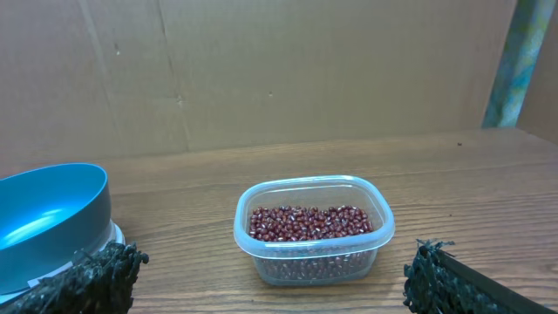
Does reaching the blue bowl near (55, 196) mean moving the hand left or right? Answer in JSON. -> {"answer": "left"}
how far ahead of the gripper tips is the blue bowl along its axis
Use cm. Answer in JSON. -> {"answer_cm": 23.9}
